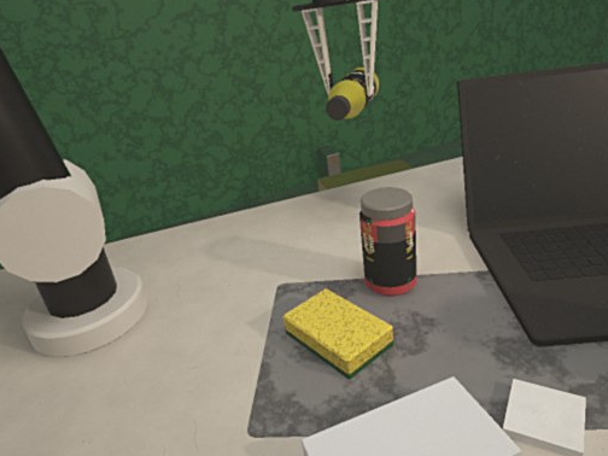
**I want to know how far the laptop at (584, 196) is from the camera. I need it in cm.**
64.9cm.

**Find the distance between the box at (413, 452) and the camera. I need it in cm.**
36.3cm.

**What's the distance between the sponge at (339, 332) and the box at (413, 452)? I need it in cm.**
15.3cm.

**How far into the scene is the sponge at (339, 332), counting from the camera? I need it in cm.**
49.5cm.

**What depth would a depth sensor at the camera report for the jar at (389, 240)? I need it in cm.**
53.6cm.

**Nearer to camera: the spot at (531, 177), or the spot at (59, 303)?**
The spot at (59, 303).

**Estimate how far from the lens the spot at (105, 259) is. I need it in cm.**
58.6cm.

